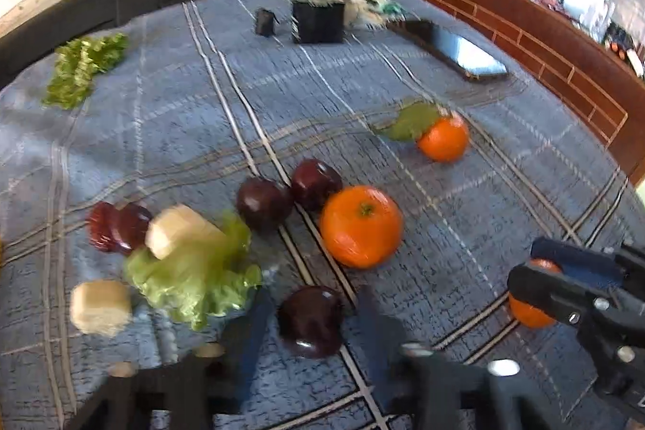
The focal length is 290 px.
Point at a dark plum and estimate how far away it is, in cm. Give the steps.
Position in the image: (311, 322)
Edges: (277, 322), (343, 322)
Size in the image = 343 - 277 = 66 px
Real size ~ 2.6 cm
Distance = focal length * real size / size in the image = 290 * 2.6 / 66 = 11.4 cm
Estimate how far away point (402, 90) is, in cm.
22.8
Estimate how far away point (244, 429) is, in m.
0.10
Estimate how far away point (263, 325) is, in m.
0.10
